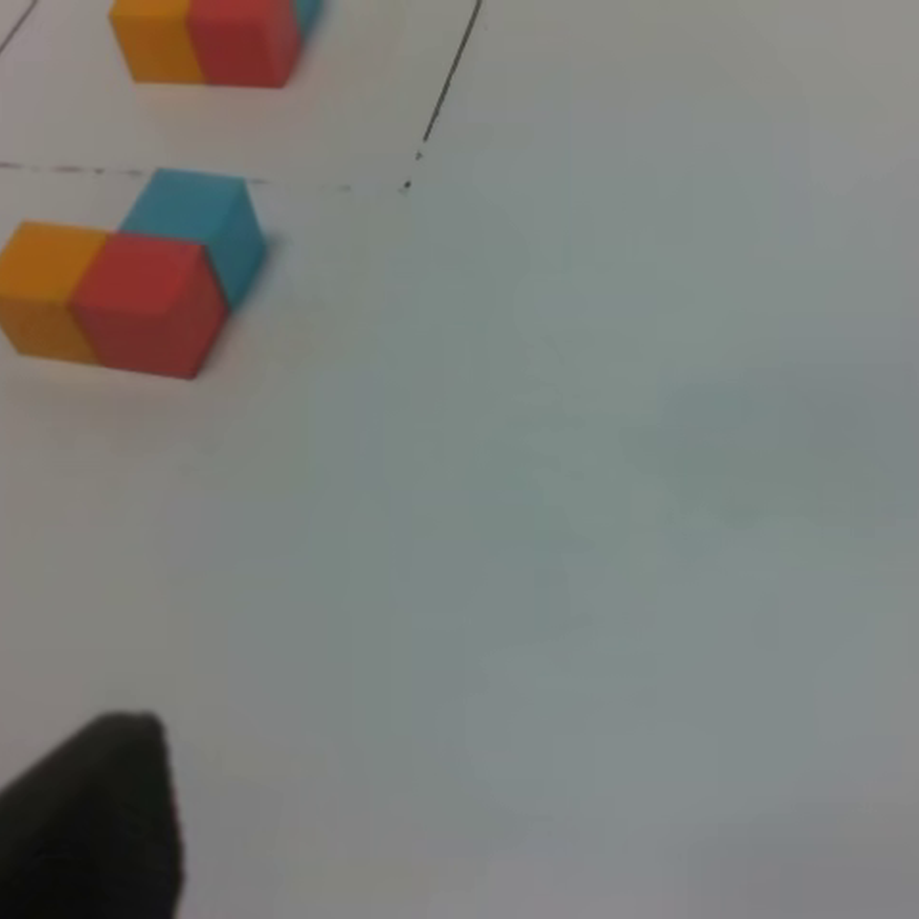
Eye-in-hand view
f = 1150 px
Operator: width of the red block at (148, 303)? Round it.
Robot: It's about 6 cm across.
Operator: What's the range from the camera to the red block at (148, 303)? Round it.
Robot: About 45 cm.
